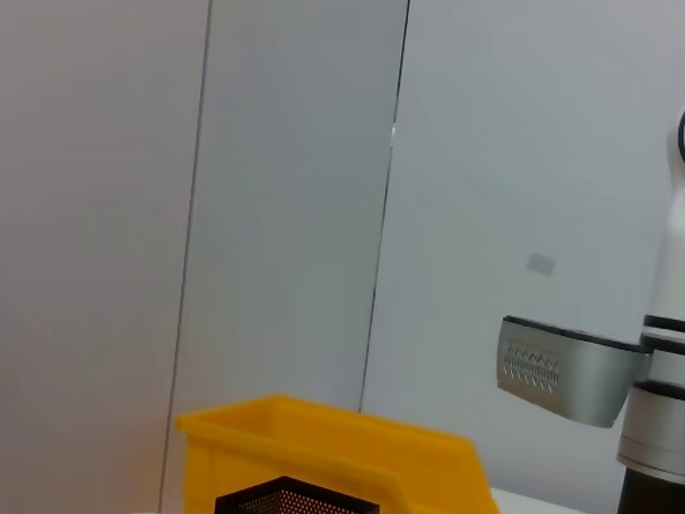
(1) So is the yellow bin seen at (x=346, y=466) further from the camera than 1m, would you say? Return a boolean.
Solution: False
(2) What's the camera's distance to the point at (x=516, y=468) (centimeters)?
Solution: 99.1cm.
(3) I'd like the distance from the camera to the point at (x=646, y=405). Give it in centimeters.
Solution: 46.0cm.
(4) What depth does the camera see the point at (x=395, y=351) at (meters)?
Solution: 1.050m.
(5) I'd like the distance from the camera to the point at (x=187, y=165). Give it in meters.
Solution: 0.665m.
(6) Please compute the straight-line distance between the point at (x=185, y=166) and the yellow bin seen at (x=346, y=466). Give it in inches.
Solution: 11.0in.
